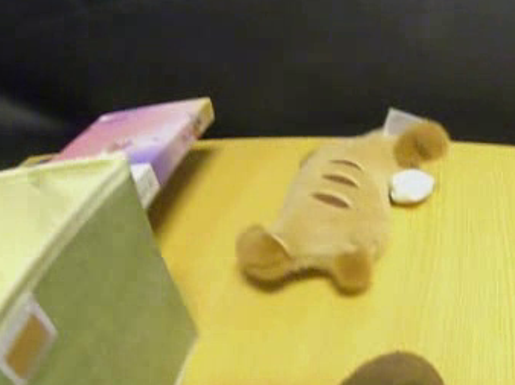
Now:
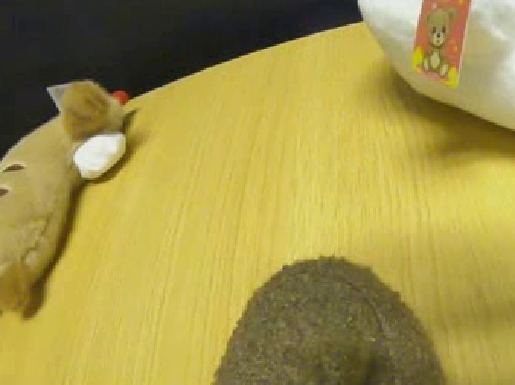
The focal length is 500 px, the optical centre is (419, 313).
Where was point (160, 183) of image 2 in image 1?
[471, 231]
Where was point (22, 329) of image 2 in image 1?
[339, 303]
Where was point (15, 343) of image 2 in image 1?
[333, 312]
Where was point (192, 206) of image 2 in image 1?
out of view
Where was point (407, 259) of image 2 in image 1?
out of view
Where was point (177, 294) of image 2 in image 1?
out of view
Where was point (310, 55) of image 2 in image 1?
out of view
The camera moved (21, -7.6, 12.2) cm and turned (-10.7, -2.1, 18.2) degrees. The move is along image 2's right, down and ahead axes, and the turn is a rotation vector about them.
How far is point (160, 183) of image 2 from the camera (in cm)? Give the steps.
Match in image 1: (471, 231)
Lens distortion: too large to triangulate
Depth ≈ 31.4 cm
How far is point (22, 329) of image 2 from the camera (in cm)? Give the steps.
Match in image 1: (339, 303)
Lens distortion: too large to triangulate
Depth ≈ 26.9 cm
